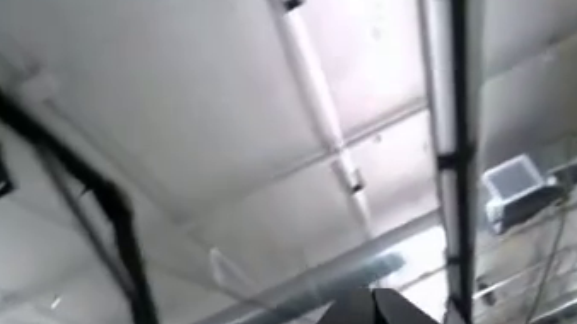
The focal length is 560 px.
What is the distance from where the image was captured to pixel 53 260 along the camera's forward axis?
166.9 centimetres

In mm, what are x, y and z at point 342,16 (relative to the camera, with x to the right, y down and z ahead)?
(124, -328, 1293)

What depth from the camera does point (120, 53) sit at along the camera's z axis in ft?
3.986

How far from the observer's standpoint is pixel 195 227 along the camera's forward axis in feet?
5.695

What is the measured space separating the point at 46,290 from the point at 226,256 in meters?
0.573

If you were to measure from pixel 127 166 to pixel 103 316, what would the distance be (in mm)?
771

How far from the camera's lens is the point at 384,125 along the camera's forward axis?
5.265ft

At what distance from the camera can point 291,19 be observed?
126.3cm

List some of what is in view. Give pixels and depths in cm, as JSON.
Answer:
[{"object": "ceiling", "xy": [270, 222], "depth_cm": 182.8}]

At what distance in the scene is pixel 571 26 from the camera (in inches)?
63.03

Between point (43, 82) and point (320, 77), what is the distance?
62.8 cm

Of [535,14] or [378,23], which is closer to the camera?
[378,23]

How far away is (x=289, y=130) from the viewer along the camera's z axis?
5.046 ft

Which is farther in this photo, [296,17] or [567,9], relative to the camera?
[567,9]

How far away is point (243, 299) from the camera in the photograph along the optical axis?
7.036ft

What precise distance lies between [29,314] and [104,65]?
3.349ft

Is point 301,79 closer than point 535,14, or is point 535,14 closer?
point 301,79

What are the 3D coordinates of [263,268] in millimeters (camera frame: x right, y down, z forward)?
(-89, 394, 2025)
